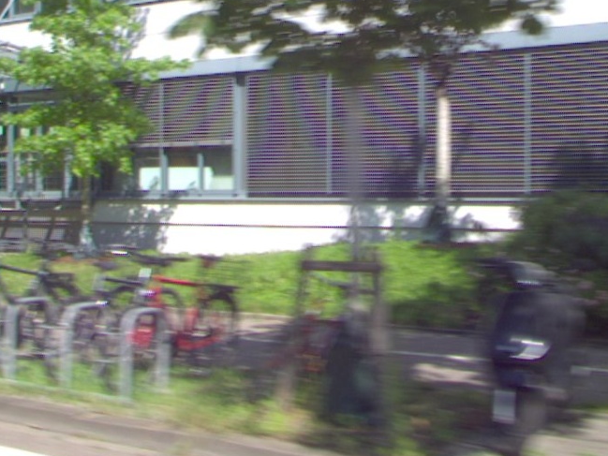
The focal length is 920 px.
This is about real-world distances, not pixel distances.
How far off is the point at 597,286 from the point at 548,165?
6.12 meters

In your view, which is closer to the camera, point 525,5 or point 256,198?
point 525,5

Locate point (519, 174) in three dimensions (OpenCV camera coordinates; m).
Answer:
(3.85, -0.93, 16.35)

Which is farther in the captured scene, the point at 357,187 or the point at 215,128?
the point at 215,128

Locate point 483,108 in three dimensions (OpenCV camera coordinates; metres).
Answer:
(3.30, -2.11, 16.74)

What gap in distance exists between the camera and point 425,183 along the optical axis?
17.4 metres

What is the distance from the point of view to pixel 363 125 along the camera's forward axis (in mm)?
18219

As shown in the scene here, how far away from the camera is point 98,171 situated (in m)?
18.0

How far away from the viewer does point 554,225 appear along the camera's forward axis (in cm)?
1111

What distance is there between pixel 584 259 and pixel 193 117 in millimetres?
11721

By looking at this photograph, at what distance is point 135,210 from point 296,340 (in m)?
15.0

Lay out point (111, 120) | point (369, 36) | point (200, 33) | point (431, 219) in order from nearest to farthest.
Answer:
point (369, 36) < point (200, 33) < point (431, 219) < point (111, 120)

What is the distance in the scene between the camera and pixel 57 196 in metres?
22.5

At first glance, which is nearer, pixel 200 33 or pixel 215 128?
pixel 200 33

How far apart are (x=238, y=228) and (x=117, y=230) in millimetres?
3455

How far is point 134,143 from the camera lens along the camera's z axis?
21.5 metres

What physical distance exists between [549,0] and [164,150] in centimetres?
925

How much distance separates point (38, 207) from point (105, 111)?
380cm

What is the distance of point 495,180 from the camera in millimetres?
16605

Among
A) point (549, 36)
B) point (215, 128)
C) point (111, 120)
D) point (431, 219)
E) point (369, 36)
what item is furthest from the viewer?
point (215, 128)

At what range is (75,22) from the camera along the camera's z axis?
17.7 meters

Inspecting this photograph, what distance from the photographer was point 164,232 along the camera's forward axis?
20.7 metres

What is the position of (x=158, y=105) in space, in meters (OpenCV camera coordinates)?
(-3.30, -2.70, 20.89)
